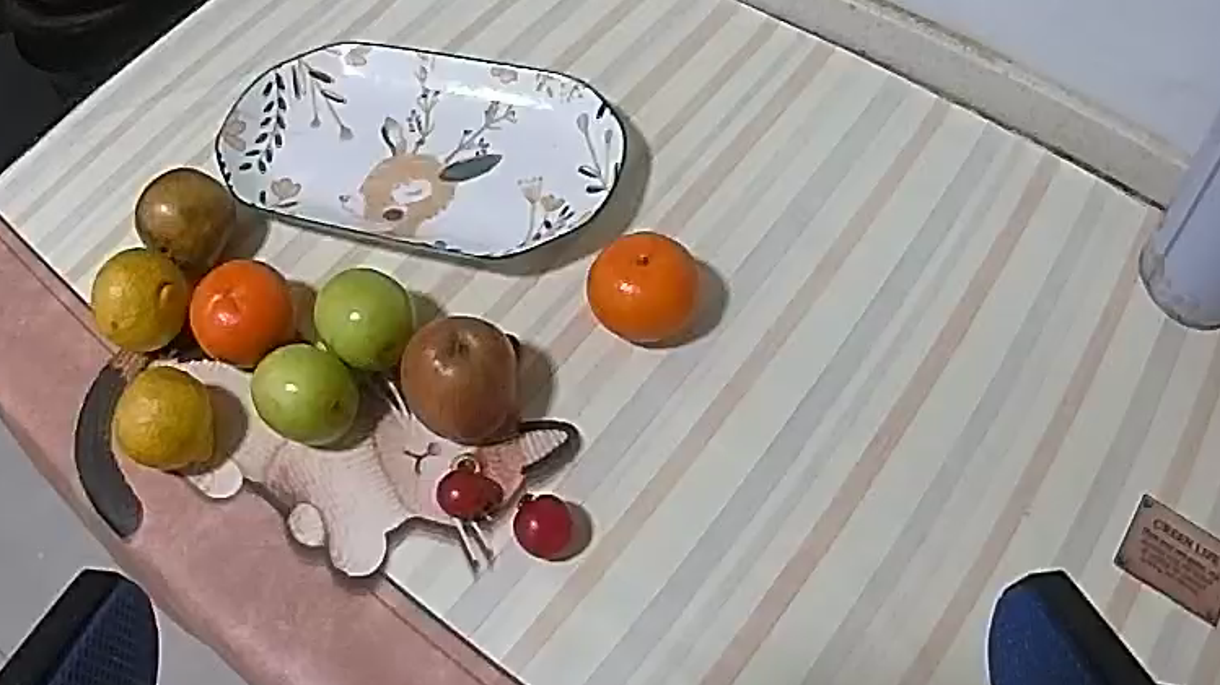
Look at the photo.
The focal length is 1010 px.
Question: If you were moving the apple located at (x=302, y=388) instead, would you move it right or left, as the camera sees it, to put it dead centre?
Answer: right

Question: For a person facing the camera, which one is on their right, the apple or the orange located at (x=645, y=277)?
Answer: the apple

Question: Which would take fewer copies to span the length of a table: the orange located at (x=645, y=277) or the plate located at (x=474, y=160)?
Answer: the plate

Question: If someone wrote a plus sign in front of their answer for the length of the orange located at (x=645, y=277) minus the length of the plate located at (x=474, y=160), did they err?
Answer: yes

